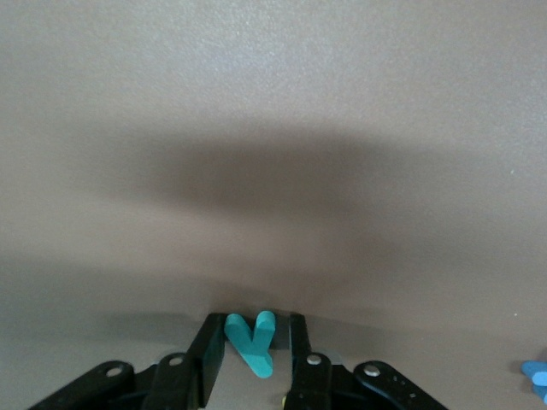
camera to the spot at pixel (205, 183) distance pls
13.5 cm
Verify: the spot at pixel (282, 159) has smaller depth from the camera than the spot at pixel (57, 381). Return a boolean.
true
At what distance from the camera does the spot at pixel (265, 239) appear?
14.3 cm
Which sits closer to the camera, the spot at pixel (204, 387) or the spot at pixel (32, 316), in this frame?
the spot at pixel (204, 387)
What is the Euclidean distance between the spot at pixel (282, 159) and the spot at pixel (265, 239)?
3.5 cm
